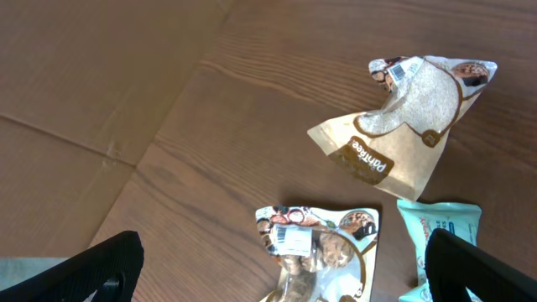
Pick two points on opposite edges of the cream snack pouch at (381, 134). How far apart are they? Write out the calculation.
Actual size ≈ 18.6 cm
Endpoints: (355, 177), (429, 56)
Size in the image = √((429 − 355)² + (177 − 56)²) = 142 px
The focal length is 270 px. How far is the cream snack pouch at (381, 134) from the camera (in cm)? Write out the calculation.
Depth = focal length × actual size / size in the image = 270 × 18.6 / 142 = 35.4 cm
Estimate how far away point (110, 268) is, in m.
0.082
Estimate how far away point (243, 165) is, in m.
0.458
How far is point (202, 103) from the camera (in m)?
0.546
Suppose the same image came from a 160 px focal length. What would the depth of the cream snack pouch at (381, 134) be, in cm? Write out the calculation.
Depth = focal length × actual size / size in the image = 160 × 18.6 / 142 = 21.0 cm
